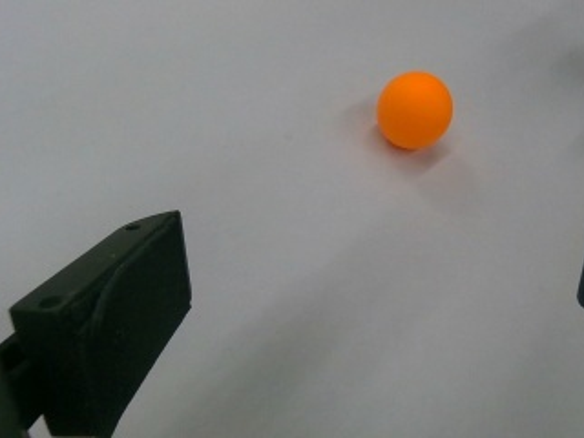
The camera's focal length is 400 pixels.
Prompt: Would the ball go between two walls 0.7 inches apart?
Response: Nope.

